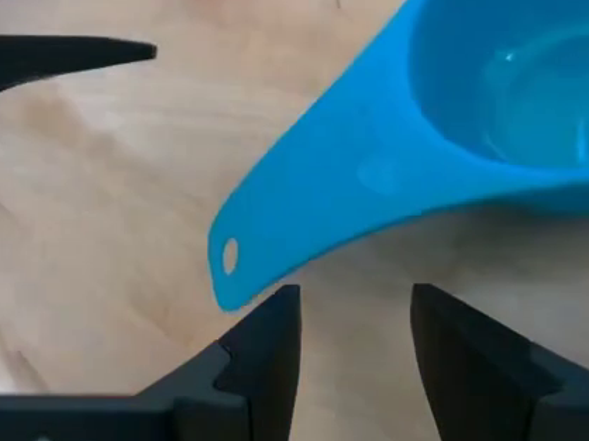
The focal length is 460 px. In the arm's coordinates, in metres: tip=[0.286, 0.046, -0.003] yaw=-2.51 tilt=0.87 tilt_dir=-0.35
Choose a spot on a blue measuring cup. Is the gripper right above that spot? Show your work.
Blue measuring cup: at (548, 92)
Spot straight below the gripper: (373, 307)
Gap right in the image ~ 0.048 m
Gap up in the image ~ 0.043 m
Image right, in the arm's axes = (cos(yaw), sin(yaw)) = (cos(-2.51), sin(-2.51)) = (-0.807, -0.590)
Image up, in the arm's axes = (-sin(yaw), cos(yaw)) = (0.590, -0.807)
Move = gap right * image right + gap up * image up = 0.048 * (-0.807, -0.590) + 0.043 * (0.590, -0.807) = (-0.013, -0.063) m
Target = tip + move = (0.286, 0.046) + (-0.013, -0.063) = (0.273, -0.017) m
Distance to move = sqrt((-0.013)**2 + (-0.063)**2) = 0.064 m
Lined up (within 0.02 m)? 0.064 >= 0.02, so no
